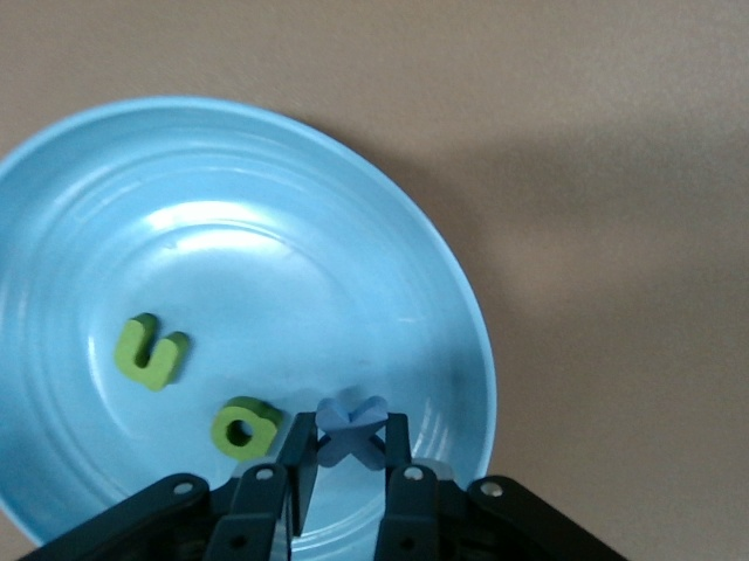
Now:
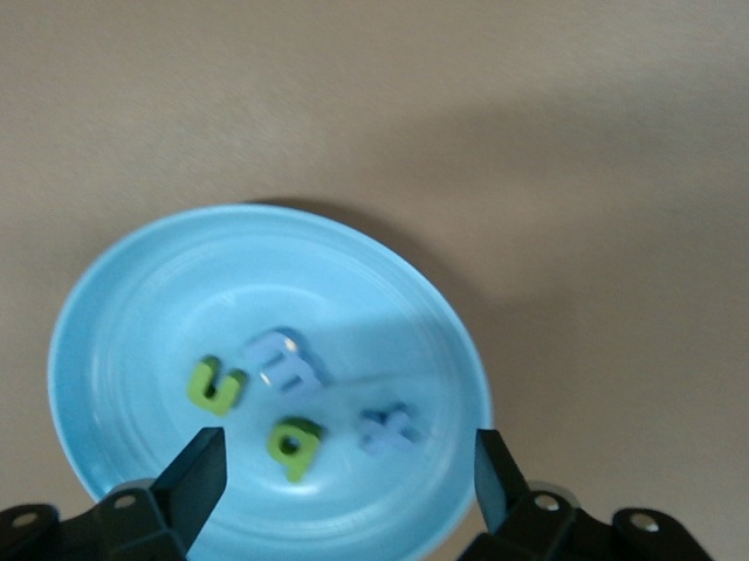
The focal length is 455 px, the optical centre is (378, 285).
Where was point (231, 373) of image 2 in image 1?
[170, 337]
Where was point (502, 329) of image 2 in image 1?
[515, 299]
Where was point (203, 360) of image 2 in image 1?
[136, 318]
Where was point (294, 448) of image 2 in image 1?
[245, 437]
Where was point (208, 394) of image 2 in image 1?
[141, 362]
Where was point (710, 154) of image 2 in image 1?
out of view
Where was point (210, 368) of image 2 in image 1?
[143, 329]
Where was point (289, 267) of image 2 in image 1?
[250, 201]
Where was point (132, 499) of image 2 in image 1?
on the gripper
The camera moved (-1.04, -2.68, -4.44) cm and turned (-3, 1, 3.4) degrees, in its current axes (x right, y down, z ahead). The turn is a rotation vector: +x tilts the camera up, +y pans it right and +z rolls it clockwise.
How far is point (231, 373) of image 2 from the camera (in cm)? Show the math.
In image 1: (170, 337)
Lens distortion: small
Without the rotation = (170, 337) rotated by (3, -1, -3.4) degrees = (164, 326)
Disparity in x = 164 - 231 = -67 px
Pixels from centre = 164 - 378 = -214 px
Depth = (focal length × move right - pixels from centre × move ahead) / disparity = (455 × (-1.04) - (-214) × (-4.44)) / (-67) = (-473.2 - 950.16) / (-67) = -1423.36 / (-67) = 21.2 cm
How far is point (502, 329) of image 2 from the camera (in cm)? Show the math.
In image 1: (515, 299)
Lens distortion: small
Without the rotation = (515, 299) rotated by (3, -1, -3.4) degrees = (506, 267)
Disparity in y = 267 - 329 = -62 px
Pixels from centre = 267 - 285 = -18 px
Depth = (focal length × move down - pixels from centre × move ahead) / disparity = (455 × (-2.68) - (-18) × (-4.44)) / (-62) = (-1219.4 - 79.92) / (-62) = -1299.32 / (-62) = 21.0 cm
